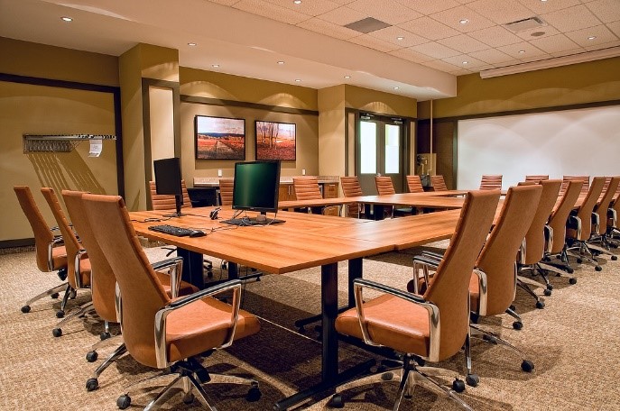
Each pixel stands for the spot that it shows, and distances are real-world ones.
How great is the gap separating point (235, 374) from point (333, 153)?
25.6 feet

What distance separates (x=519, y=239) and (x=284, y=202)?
3913 mm

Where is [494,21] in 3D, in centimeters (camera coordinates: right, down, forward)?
(290, -291, 686)

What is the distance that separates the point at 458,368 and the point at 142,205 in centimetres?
554

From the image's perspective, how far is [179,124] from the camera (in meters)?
6.86

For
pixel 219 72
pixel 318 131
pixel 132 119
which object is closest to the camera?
pixel 132 119

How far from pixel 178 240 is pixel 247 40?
4681mm

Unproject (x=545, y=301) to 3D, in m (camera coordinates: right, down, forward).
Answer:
(2.06, 0.84, 3.81)

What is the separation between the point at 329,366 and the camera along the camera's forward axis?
7.36 feet

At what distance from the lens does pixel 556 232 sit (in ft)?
12.9

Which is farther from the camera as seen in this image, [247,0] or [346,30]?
[346,30]

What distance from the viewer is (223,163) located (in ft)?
27.9

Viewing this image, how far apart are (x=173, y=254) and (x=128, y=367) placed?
3423 millimetres

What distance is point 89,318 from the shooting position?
346cm

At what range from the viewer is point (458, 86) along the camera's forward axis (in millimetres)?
10828

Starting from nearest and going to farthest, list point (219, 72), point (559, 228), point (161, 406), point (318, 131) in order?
point (161, 406) → point (559, 228) → point (219, 72) → point (318, 131)

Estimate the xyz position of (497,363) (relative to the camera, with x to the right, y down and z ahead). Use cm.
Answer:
(111, 94, 259)

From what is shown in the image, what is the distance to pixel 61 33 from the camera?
233 inches

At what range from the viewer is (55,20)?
213 inches

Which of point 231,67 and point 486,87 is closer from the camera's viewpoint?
point 231,67

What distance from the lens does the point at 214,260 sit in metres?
5.84

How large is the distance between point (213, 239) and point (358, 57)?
6.57 m

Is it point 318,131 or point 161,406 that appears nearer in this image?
point 161,406
